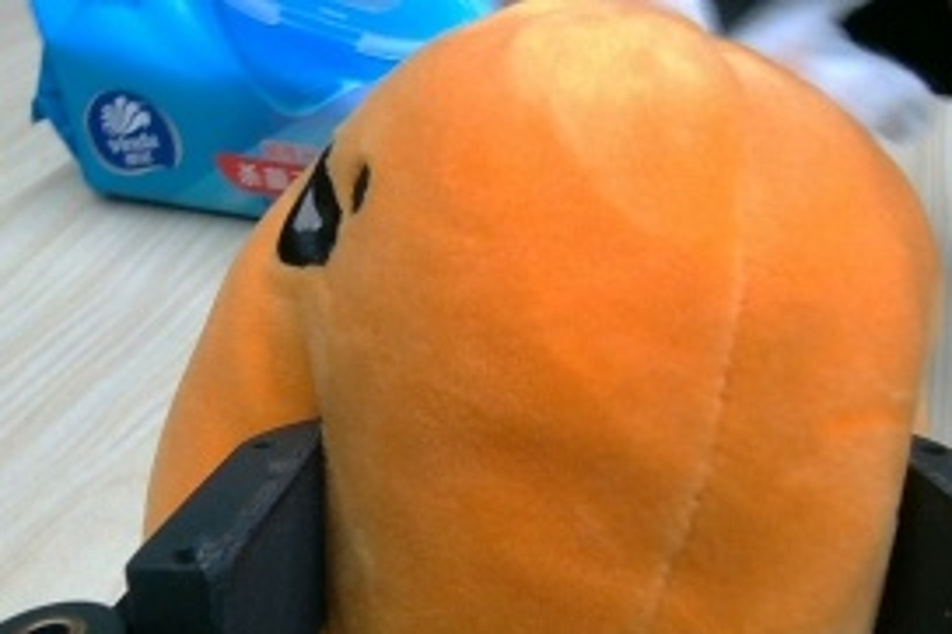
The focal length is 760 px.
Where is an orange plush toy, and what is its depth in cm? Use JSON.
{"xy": [582, 288], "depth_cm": 6.4}
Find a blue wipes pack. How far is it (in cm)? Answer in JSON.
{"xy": [194, 96], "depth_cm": 23.7}
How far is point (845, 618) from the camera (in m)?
0.074
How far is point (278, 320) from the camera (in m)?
0.088
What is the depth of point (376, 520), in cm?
7.3
